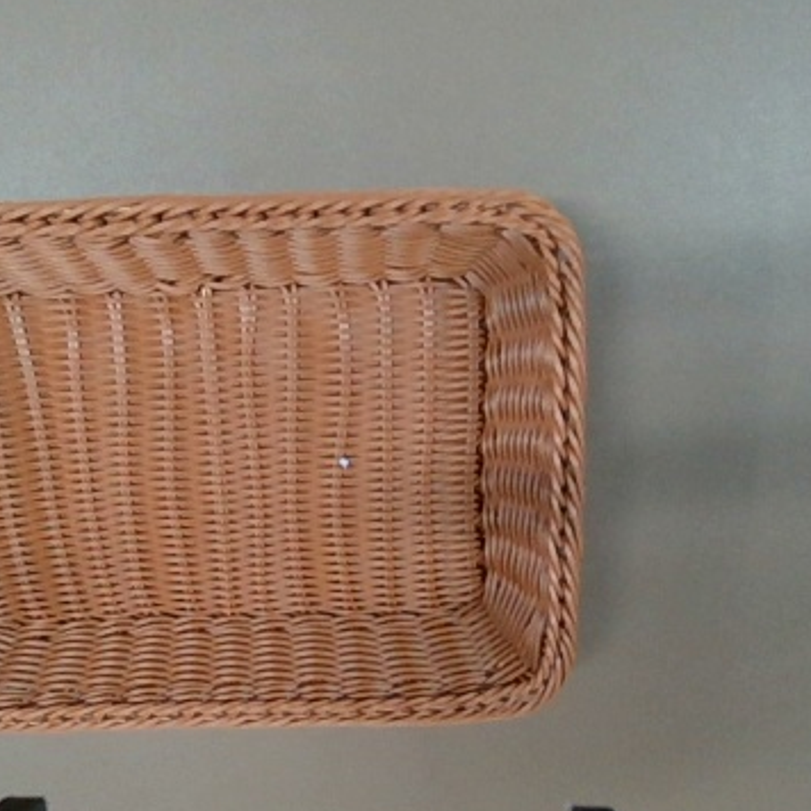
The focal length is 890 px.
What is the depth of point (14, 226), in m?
0.370
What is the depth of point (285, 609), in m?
0.478
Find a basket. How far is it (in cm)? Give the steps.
Position in the image: (183, 463)
Edges: (180, 200), (192, 723)
Span in pixels = √((192 - 180)² + (723 - 200)²) = 523 px
Physical span ≈ 24.3 cm
Depth = focal length · physical span / span in pixels = 890 · 24.3 / 523 = 41.4 cm
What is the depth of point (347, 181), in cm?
42.0
